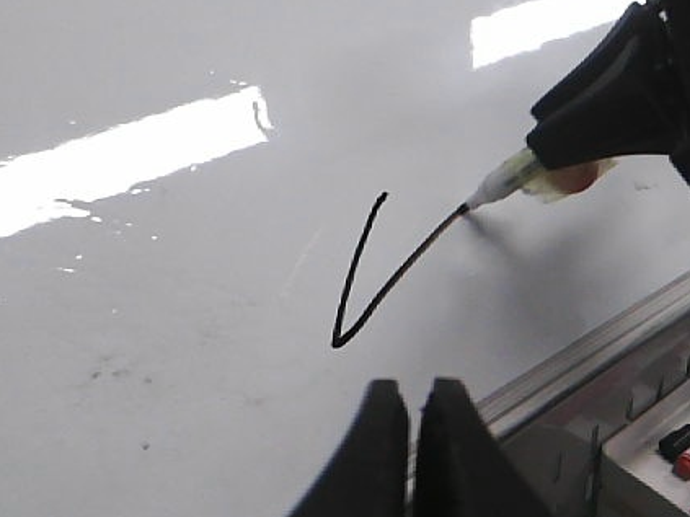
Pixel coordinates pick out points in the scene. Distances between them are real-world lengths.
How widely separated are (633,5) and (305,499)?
1.076 feet

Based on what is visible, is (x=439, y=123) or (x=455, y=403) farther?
(x=439, y=123)

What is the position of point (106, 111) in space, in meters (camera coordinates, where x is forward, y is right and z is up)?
(0.364, -0.105, 0.065)

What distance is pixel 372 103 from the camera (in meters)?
0.43

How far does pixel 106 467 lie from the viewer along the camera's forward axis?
310mm

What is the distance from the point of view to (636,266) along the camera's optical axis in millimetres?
454

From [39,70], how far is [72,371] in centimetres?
13.4

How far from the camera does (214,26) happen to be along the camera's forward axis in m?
0.40

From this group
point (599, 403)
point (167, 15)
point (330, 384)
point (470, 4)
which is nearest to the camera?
point (330, 384)

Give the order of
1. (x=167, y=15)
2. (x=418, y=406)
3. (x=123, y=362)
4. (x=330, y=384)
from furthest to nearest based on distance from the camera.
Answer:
(x=167, y=15), (x=330, y=384), (x=123, y=362), (x=418, y=406)

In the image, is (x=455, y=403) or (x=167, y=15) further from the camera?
(x=167, y=15)

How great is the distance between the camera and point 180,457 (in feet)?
1.05

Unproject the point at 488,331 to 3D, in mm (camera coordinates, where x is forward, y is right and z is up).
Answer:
(398, 71, -37)

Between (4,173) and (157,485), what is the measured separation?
138 millimetres

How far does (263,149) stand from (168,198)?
2.12 inches

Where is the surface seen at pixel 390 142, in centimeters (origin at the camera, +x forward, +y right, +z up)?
(42.0, 2.4, 6.1)

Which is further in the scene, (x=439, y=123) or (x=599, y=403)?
(x=599, y=403)

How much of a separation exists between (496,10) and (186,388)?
0.31 m

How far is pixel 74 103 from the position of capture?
36.0 cm

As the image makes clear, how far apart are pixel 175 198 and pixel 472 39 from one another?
0.22 meters

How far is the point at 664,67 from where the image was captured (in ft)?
1.04

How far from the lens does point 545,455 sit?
1.683ft

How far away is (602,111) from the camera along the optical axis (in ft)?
1.13
